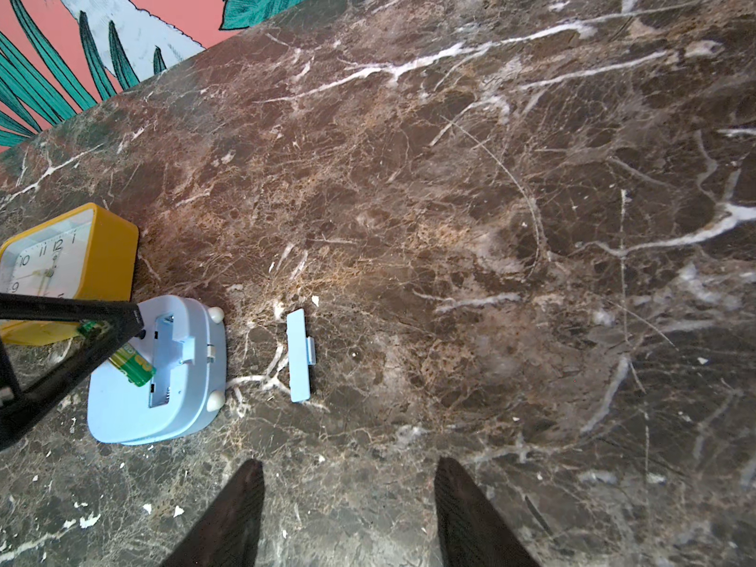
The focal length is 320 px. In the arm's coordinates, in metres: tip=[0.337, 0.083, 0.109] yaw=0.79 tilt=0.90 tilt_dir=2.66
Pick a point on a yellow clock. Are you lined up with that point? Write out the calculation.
Yellow clock: at (112, 254)
Spot straight below the gripper: (407, 453)
Error right in the picture ≈ -0.254 m
Error up in the picture ≈ 0.147 m
Picture right, in the arm's axes = (cos(yaw), sin(yaw)) = (cos(0.79), sin(0.79)) = (0.704, 0.710)
Picture up, in the arm's axes = (-sin(yaw), cos(yaw)) = (-0.710, 0.704)
Move = error right × picture right + error up × picture up = -0.254 × (0.704, 0.710) + 0.147 × (-0.710, 0.704) = (-0.283, -0.077) m
New position = tip + move = (0.337, 0.083) + (-0.283, -0.077) = (0.054, 0.006) m
Distance to move = √((-0.283)² + (-0.077)²) = 0.293 m
Lined up (within 0.02 m)? 0.293 ≥ 0.02, so no
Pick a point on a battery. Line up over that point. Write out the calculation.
Battery: at (132, 365)
Spot straight below the gripper: (407, 453)
Error right in the picture ≈ -0.153 m
Error up in the picture ≈ 0.044 m
Picture right, in the arm's axes = (cos(yaw), sin(yaw)) = (cos(0.79), sin(0.79)) = (0.704, 0.710)
Picture up, in the arm's axes = (-sin(yaw), cos(yaw)) = (-0.710, 0.704)
Move = error right × picture right + error up × picture up = -0.153 × (0.704, 0.710) + 0.044 × (-0.710, 0.704) = (-0.139, -0.078) m
New position = tip + move = (0.337, 0.083) + (-0.139, -0.078) = (0.198, 0.005) m
Distance to move = √((-0.139)² + (-0.078)²) = 0.159 m
Already lined up (within 0.02 m)? 0.159 ≥ 0.02, so no
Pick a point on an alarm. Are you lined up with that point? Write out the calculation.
Alarm: at (127, 416)
Spot straight below the gripper: (407, 453)
Error right in the picture ≈ -0.174 m
Error up in the picture ≈ 0.016 m
Picture right, in the arm's axes = (cos(yaw), sin(yaw)) = (cos(0.79), sin(0.79)) = (0.704, 0.710)
Picture up, in the arm's axes = (-sin(yaw), cos(yaw)) = (-0.710, 0.704)
Move = error right × picture right + error up × picture up = -0.174 × (0.704, 0.710) + 0.016 × (-0.710, 0.704) = (-0.134, -0.112) m
New position = tip + move = (0.337, 0.083) + (-0.134, -0.112) = (0.203, -0.029) m
Distance to move = √((-0.134)² + (-0.112)²) = 0.175 m
Lined up (within 0.02 m)? 0.175 ≥ 0.02, so no
